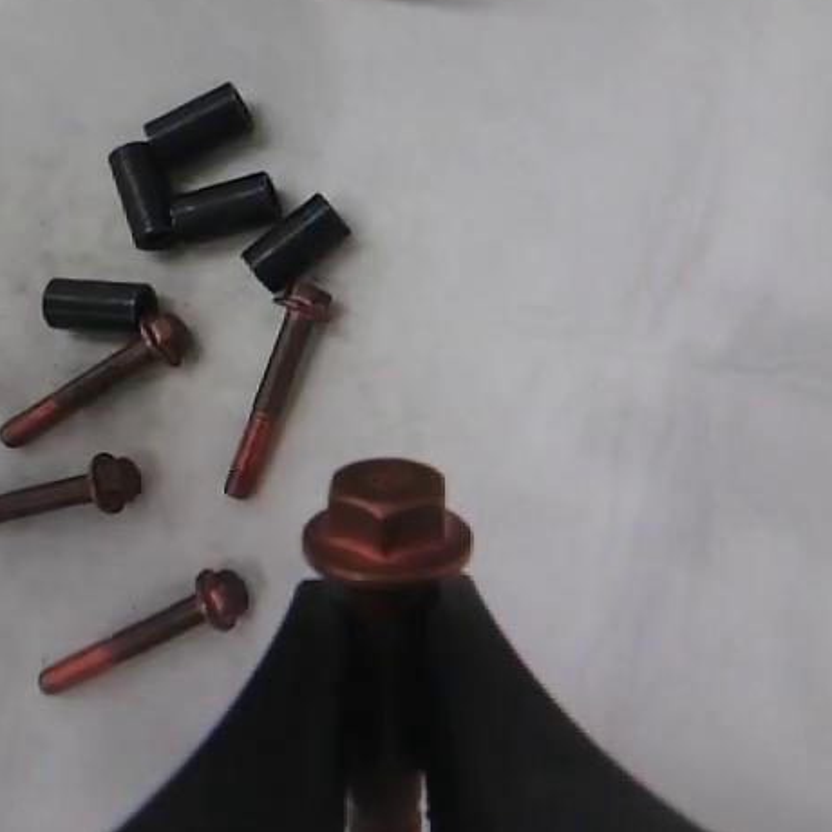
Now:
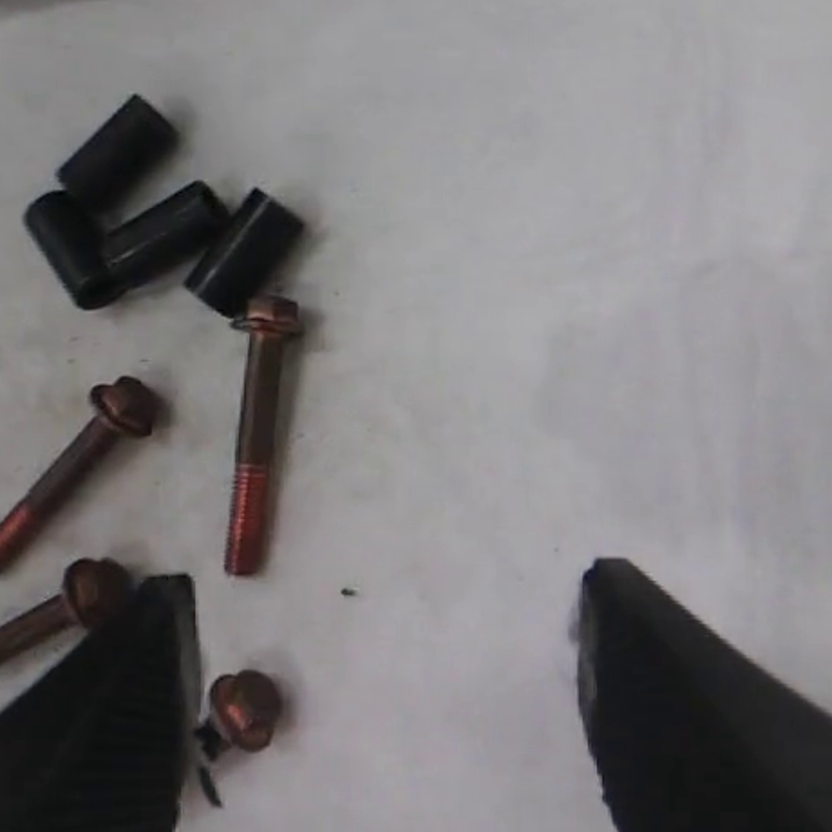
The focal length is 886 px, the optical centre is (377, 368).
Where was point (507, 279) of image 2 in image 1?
[498, 322]
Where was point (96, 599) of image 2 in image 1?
[116, 488]
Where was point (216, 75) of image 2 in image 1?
[299, 81]
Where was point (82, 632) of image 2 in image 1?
[94, 510]
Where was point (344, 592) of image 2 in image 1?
hidden
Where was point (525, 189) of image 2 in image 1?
[529, 256]
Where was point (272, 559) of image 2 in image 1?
[263, 491]
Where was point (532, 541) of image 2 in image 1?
[469, 524]
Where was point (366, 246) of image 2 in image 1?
[394, 264]
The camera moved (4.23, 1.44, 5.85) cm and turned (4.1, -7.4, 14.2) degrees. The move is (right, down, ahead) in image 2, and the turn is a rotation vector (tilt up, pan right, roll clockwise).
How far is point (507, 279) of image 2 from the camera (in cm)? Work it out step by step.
Match in image 1: (498, 322)
Lens distortion: small
Corrected for the turn = (498, 322) rotated by (-4.1, 7.4, -14.2) degrees = (608, 341)
Shift in x = 608 - 507 = 101 px
Pixels from centre = 608 - 377 = 231 px
Depth = (focal length * move right - pixels from centre * move ahead) / shift = (886 * 4.23 - 231 * 5.85) / 101 = (3747.78 - 1351.35) / 101 = 2396.43 / 101 = 23.7 cm
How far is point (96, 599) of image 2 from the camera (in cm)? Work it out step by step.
Match in image 1: (116, 488)
Lens distortion: small
Corrected for the turn = (116, 488) rotated by (-4.1, 7.4, -14.2) degrees = (277, 595)
Shift in x = 277 - 96 = 181 px
Pixels from centre = 277 - 377 = -100 px
Depth = (focal length * move right - pixels from centre * move ahead) / shift = (886 * 4.23 - (-100) * 5.85) / 181 = (3747.78 - (-585)) / 181 = 4332.78 / 181 = 23.9 cm
